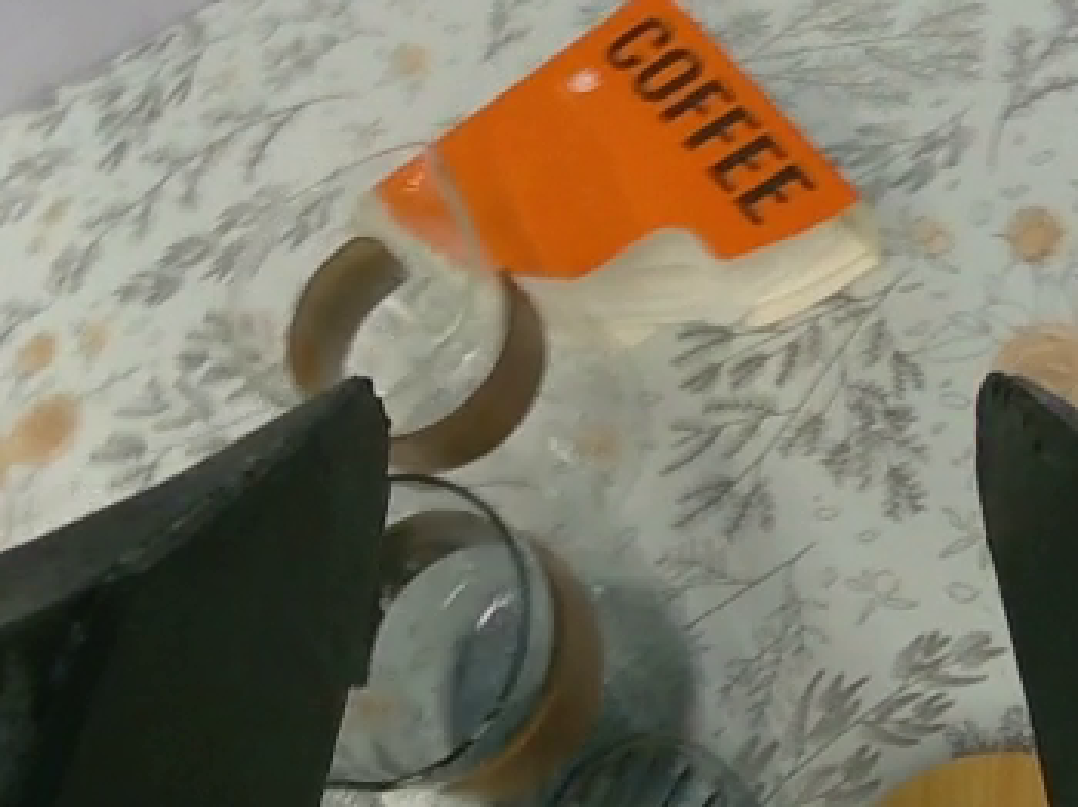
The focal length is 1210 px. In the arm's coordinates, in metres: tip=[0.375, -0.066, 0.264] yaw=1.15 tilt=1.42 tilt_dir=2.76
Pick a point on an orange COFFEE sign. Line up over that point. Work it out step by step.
Orange COFFEE sign: pixel (639, 133)
Going straight down, the gripper lands at: (913, 742)
Gap right in the picture ≈ -0.066 m
Gap up in the picture ≈ 0.187 m
Picture right, in the arm's axes = (cos(yaw), sin(yaw)) = (cos(1.15), sin(1.15)) = (0.408, 0.913)
Picture up, in the arm's axes = (-sin(yaw), cos(yaw)) = (-0.913, 0.408)
Move = gap right · picture right + gap up · picture up = -0.066 · (0.408, 0.913) + 0.187 · (-0.913, 0.408) = (-0.198, 0.016) m
Target = tip + move = (0.375, -0.066) + (-0.198, 0.016) = (0.177, -0.050) m
Distance to move = √((-0.198)² + 0.016²) = 0.199 m
Lined up before the move (within 0.02 m)? 0.199 ≥ 0.02, so no
